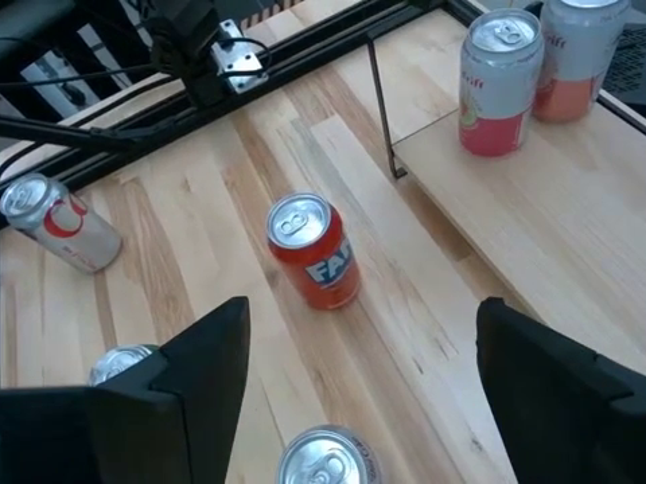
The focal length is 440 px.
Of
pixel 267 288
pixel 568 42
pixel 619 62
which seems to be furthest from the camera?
pixel 619 62

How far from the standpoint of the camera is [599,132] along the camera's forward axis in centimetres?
42.1

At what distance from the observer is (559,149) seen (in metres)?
0.421

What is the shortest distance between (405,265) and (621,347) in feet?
0.640

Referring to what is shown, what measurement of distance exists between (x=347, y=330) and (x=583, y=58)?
0.321 m

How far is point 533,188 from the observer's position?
0.407 meters

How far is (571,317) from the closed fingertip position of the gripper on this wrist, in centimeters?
29.8

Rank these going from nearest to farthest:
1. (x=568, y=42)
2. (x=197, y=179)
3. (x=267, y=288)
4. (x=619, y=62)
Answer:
(x=568, y=42), (x=267, y=288), (x=197, y=179), (x=619, y=62)

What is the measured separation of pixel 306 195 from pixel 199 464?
0.304 metres

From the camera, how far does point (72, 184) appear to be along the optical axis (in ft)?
2.041

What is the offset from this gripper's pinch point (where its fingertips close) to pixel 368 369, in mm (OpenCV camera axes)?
(30, 98, 292)

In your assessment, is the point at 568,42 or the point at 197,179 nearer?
the point at 568,42

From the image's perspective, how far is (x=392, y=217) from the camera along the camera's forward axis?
1.583 ft

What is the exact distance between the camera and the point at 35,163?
0.671m

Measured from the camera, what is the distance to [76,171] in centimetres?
62.7

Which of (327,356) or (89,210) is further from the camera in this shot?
(89,210)

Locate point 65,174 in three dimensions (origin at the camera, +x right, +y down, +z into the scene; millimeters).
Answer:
(-378, -100, 639)

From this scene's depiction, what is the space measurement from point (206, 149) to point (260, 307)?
0.265 meters

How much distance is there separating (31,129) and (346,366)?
0.493m

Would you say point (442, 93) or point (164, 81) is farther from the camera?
point (164, 81)

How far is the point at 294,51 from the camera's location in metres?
0.669

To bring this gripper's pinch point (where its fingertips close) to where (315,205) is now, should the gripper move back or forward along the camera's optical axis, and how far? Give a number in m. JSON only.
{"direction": "forward", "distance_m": 0.250}

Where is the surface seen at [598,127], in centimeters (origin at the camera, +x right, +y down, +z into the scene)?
(27.1, -11.3, 42.4)

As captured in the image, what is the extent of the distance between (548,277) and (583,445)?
330mm

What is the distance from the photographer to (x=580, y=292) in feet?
1.144

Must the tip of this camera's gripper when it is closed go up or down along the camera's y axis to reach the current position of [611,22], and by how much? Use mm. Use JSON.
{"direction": "up", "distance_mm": 196}

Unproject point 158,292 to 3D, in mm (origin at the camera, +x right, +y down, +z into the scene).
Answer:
(-189, 58, 503)
